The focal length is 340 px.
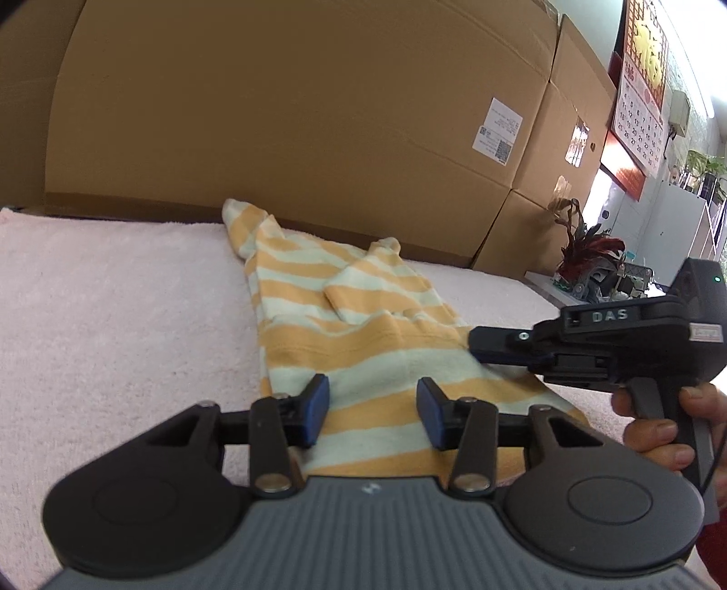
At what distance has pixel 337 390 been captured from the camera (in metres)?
0.162

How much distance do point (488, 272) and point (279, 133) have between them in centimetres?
43.2

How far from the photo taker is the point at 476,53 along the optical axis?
1.171 feet

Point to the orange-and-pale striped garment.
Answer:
(363, 327)

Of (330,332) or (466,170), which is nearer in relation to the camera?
(330,332)

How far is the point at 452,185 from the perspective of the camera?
1.517ft

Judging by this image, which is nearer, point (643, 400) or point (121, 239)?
point (643, 400)

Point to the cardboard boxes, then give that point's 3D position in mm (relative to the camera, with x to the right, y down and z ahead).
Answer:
[295,114], at (-89, -212, 330)

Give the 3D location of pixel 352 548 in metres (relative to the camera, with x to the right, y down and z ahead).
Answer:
(-0.004, 0.040, 0.045)

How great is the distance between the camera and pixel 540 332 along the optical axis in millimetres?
184

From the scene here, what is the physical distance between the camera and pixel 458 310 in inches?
13.86

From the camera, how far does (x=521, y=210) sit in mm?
549

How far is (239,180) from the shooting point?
35.2 cm

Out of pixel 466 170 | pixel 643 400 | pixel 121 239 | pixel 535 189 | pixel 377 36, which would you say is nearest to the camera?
pixel 643 400

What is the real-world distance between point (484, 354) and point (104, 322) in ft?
0.797

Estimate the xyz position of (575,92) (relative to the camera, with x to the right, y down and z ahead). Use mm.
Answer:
(377, -397, 464)

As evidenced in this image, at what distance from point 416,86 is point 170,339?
387 millimetres

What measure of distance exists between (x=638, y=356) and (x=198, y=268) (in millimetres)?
326

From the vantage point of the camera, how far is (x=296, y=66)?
0.297 m
